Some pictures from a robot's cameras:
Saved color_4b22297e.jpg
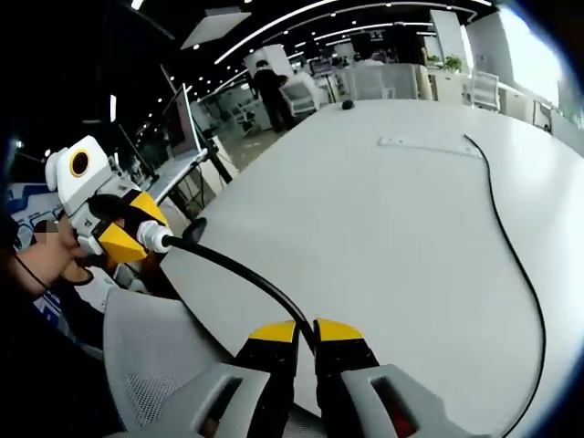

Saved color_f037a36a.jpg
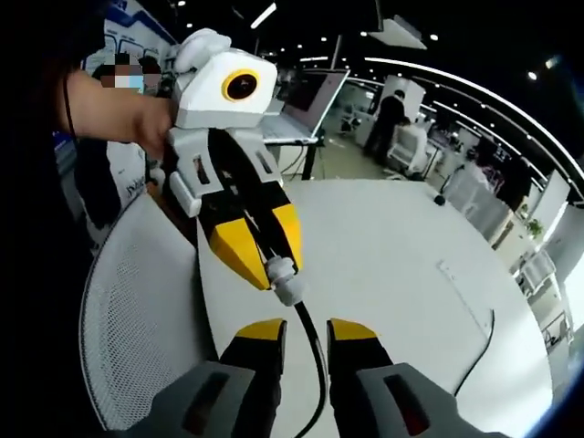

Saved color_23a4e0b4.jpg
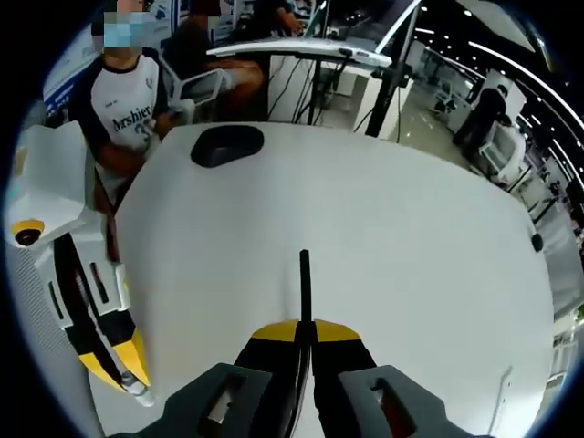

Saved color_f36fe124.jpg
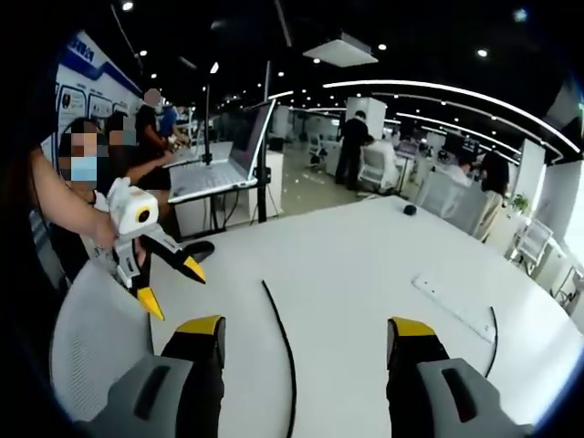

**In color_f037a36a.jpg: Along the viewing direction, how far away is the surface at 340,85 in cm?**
The depth is 42.2 cm.

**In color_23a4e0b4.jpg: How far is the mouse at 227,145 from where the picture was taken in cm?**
I'd say 20.6 cm.

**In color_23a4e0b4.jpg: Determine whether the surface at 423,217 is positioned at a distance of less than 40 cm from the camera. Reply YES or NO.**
YES

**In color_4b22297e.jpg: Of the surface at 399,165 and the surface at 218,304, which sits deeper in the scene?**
The surface at 399,165, by depth.

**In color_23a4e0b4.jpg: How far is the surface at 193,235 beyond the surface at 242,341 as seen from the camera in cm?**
Depth difference is 4.2 cm.

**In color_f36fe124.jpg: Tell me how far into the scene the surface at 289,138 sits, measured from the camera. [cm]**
It's about 504.7 cm away.

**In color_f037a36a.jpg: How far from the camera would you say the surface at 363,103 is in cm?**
Approximately 422.1 cm.

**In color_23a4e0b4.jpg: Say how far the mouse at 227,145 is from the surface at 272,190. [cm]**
8.2 cm

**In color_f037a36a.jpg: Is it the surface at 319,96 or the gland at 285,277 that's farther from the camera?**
The surface at 319,96 is further.

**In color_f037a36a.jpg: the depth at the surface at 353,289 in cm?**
That's 35.3 cm.

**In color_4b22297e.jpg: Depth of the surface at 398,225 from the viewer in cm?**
Estimated at 27.9 cm.

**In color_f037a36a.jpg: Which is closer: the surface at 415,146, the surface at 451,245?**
The surface at 451,245 is in front.

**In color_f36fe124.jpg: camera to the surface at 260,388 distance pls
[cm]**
I'd say 20.4 cm.

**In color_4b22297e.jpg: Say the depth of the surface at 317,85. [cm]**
225.2 cm, roughly.

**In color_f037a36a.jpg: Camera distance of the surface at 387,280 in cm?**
Approximately 38.4 cm.

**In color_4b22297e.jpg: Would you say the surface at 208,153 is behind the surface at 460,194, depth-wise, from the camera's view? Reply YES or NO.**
YES

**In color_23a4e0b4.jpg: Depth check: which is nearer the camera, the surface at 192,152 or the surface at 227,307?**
The surface at 227,307 is closer to the camera.

